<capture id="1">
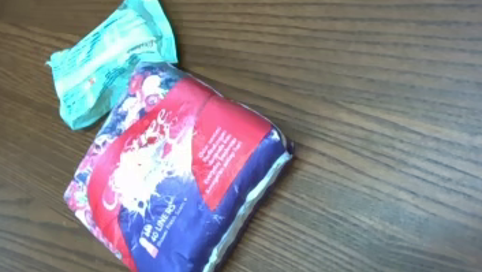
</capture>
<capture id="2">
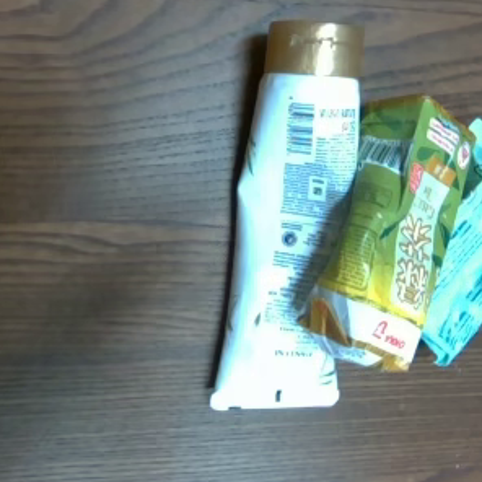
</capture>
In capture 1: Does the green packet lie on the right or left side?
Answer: left
